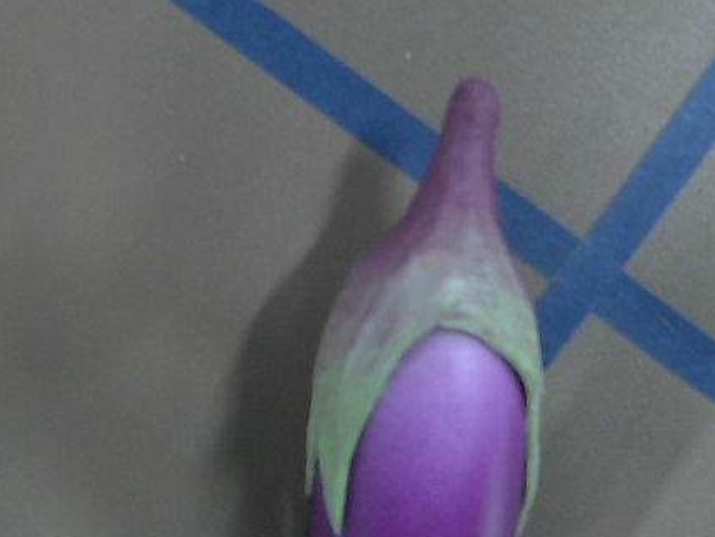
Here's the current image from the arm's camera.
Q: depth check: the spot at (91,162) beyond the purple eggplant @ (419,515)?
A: yes
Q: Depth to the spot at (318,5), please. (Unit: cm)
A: 15.0
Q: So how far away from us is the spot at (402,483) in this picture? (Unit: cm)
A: 11.4
